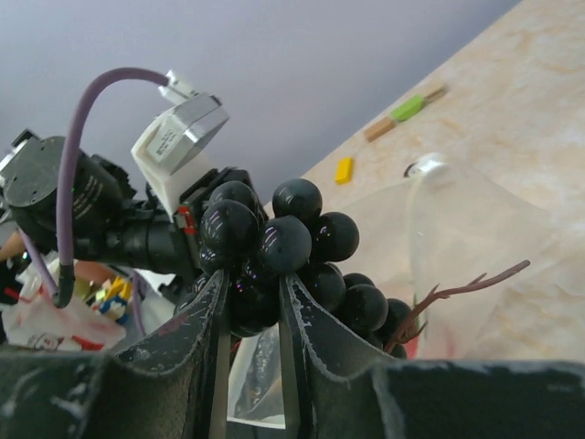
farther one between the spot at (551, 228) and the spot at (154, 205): spot at (551, 228)
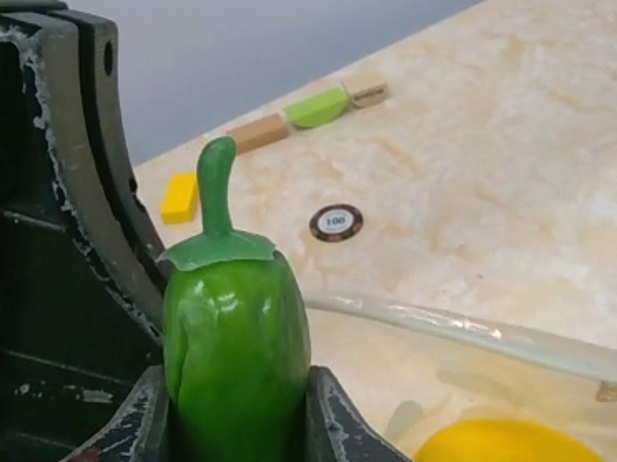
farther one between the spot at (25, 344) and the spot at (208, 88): spot at (208, 88)
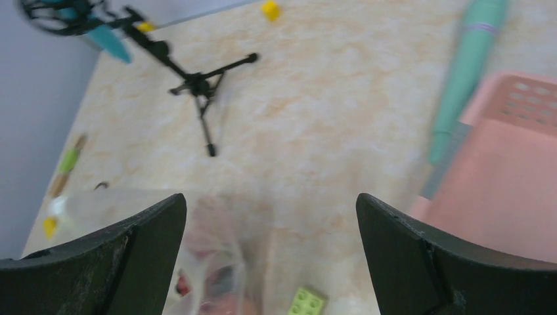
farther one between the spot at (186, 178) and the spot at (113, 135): spot at (113, 135)
